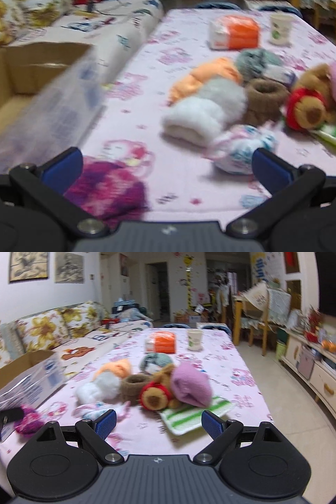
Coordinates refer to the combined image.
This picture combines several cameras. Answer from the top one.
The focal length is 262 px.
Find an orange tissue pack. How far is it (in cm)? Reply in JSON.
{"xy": [234, 31], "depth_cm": 57.3}
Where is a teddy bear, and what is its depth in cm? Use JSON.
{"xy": [308, 104], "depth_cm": 28.9}
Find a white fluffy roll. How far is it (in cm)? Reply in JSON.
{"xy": [201, 109], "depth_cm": 29.9}
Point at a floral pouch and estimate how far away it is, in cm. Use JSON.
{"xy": [240, 150], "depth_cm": 24.5}
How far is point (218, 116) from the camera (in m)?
0.301
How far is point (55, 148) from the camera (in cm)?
25.5
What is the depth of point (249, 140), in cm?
25.1
